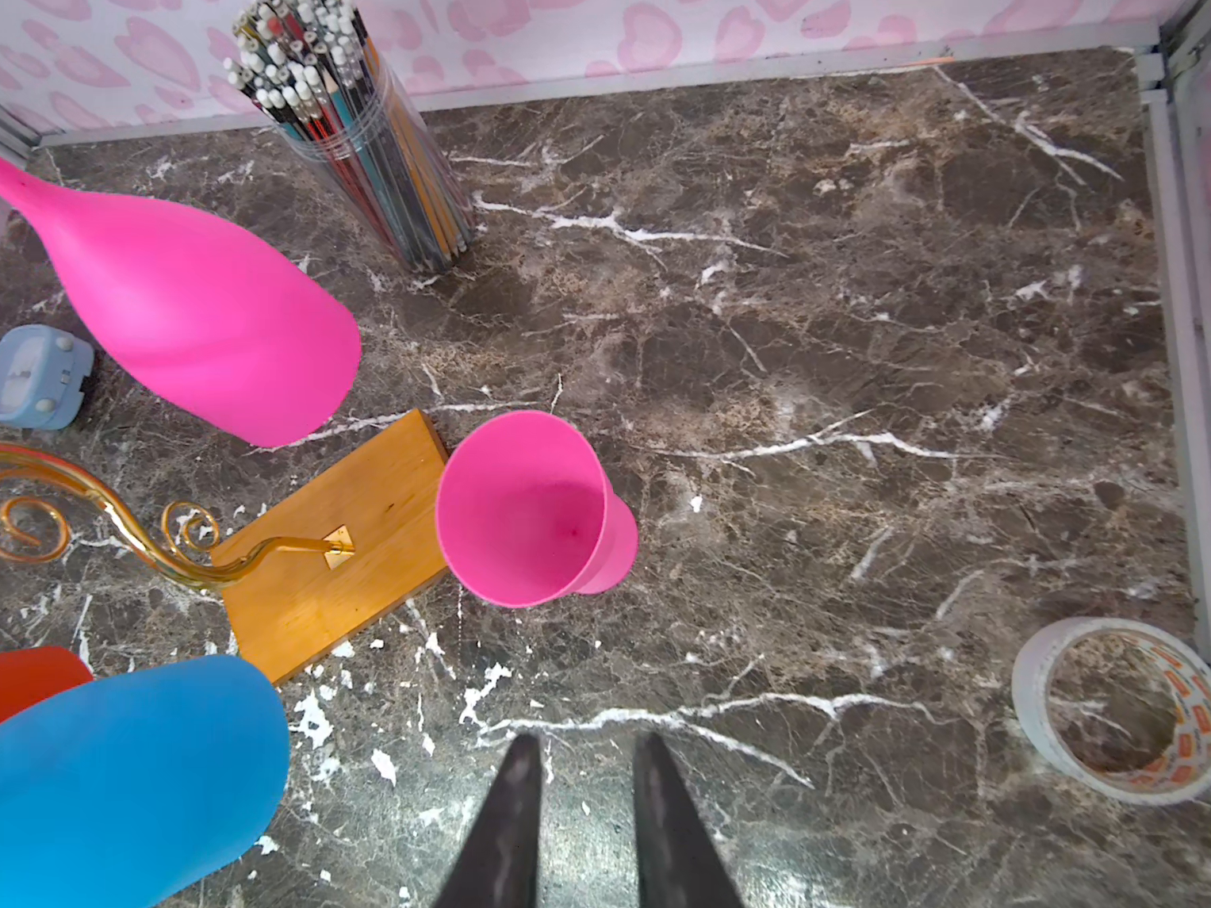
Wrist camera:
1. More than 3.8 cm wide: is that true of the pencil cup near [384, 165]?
yep
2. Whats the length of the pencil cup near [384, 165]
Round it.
roughly 16 cm
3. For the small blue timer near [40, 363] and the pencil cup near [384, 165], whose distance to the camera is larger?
the small blue timer
